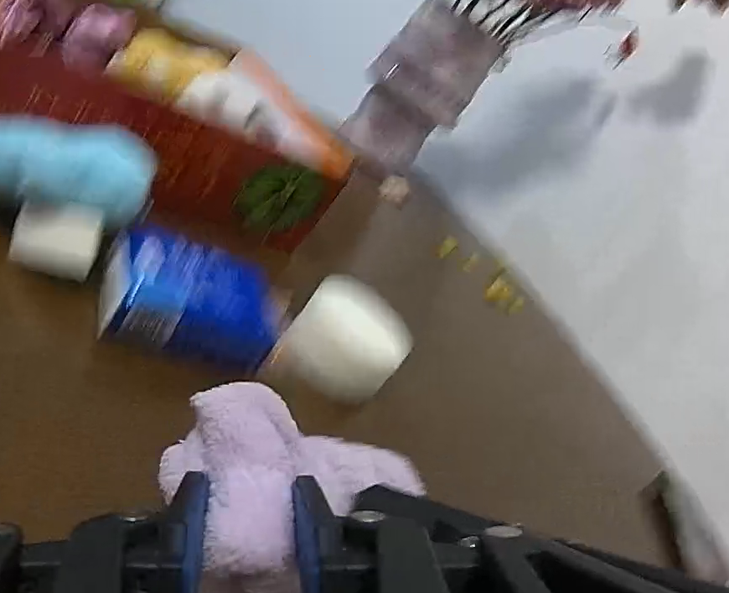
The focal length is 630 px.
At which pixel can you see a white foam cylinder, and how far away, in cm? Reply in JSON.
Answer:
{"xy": [348, 337], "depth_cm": 31.0}

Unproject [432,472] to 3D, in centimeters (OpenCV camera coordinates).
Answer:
(3.8, 9.1, 31.9)

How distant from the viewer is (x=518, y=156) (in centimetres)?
90.8

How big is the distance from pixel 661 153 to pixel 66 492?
2.626 feet

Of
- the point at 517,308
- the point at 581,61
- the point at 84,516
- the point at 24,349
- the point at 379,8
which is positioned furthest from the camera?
the point at 379,8

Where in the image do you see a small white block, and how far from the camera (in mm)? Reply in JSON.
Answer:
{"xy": [54, 241], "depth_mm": 230}

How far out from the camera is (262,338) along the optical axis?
10.55 inches

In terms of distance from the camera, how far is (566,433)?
0.504 m

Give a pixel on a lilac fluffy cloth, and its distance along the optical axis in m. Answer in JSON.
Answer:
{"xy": [247, 446], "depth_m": 0.145}

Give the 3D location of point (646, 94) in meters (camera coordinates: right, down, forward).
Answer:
(0.398, -0.278, 0.774)

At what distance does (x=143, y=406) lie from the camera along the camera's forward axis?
0.727 feet

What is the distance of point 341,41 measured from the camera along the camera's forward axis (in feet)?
4.133

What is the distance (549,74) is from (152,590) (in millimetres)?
946

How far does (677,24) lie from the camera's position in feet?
2.448

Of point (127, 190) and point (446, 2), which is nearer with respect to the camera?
point (127, 190)

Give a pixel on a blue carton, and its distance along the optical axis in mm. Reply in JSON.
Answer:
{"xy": [188, 304], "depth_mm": 245}

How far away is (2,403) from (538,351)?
542mm

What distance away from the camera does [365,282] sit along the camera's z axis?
0.465 meters

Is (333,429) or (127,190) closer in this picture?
(127,190)

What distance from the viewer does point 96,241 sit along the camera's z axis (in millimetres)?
245
